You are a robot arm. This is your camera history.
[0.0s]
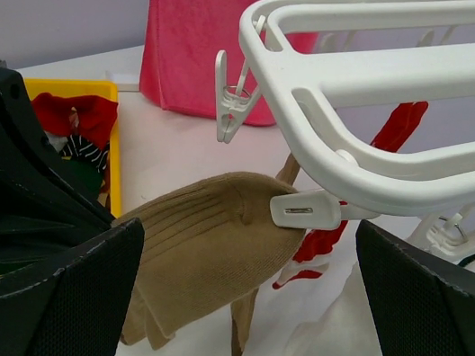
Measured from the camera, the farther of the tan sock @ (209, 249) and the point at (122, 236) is the tan sock @ (209, 249).
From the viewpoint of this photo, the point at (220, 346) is 41.5 cm away.
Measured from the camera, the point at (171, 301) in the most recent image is 20.9 cm away.
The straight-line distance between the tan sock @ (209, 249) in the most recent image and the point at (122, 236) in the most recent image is 8.8 cm.
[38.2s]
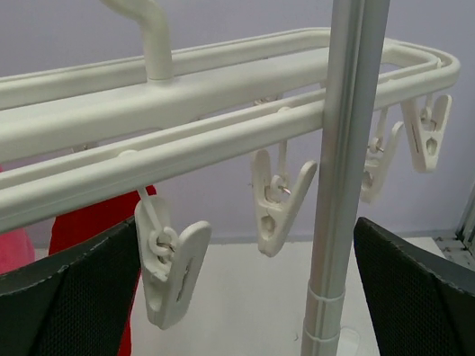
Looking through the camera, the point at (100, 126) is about 14.7 cm away.
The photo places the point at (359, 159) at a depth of 15.2 cm.
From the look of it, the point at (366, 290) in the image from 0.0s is 13.2 cm from the camera.
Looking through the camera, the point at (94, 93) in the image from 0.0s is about 61.7 cm away.
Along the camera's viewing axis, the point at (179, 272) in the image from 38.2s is 13.3 cm out.
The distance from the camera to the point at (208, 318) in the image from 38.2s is 52.0 cm.
